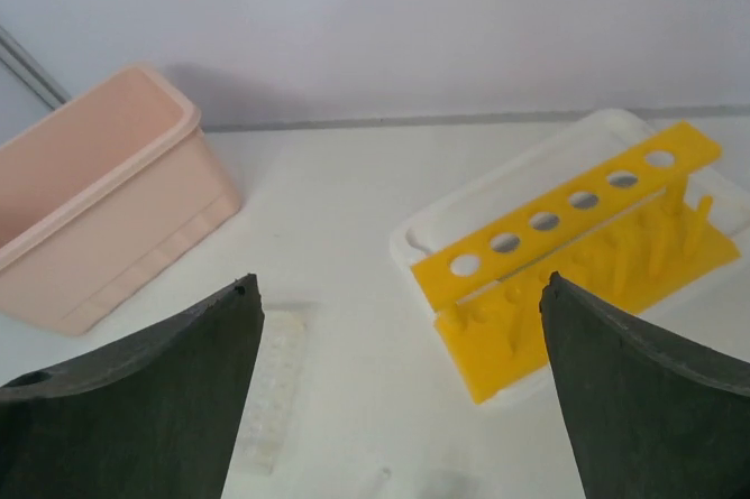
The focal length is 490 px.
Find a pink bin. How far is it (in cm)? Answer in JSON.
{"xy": [80, 208], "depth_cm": 44.5}
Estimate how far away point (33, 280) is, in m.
0.461
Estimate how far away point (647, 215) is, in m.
0.393
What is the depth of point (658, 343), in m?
0.092
